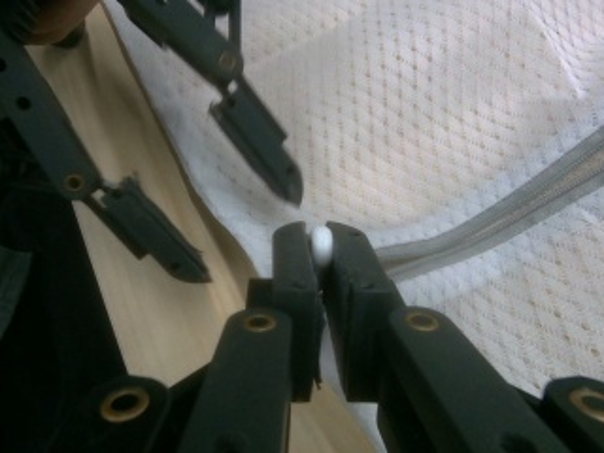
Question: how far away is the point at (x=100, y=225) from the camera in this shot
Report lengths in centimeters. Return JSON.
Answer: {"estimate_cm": 15.7}

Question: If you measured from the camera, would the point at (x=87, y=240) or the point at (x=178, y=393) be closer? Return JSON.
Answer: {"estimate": "point at (x=178, y=393)"}

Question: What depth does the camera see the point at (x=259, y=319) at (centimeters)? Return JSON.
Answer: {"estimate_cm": 6.9}

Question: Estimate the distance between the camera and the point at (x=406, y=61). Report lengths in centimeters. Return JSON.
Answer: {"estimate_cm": 17.4}

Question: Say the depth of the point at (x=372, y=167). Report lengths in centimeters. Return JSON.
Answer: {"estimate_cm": 16.4}

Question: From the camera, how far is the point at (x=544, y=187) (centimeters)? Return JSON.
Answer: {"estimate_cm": 15.5}

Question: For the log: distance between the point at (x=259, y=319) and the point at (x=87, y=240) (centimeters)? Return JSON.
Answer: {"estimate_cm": 11.6}

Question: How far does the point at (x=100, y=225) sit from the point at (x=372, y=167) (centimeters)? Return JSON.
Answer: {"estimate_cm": 11.0}

